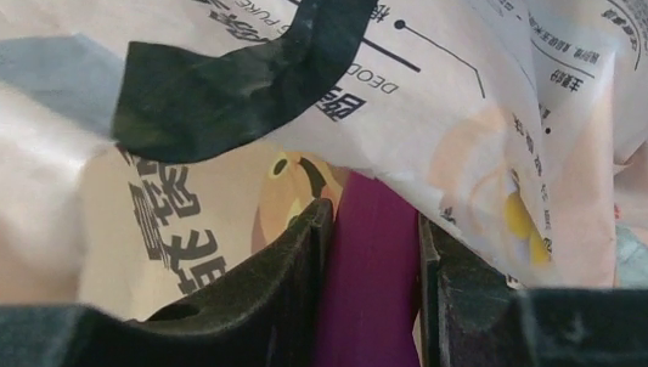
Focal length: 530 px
The magenta plastic scoop at 361,328 lies at roughly one hundred six millimetres from the camera.
When the spot at 373,162 and the spot at 567,34 are compared by camera distance, the farther is the spot at 567,34.
Between the spot at 210,88 and the magenta plastic scoop at 361,328, the distance is fifty-four millimetres.
The vector from the spot at 231,333 to the spot at 469,57 has a length of eighty-one millimetres.
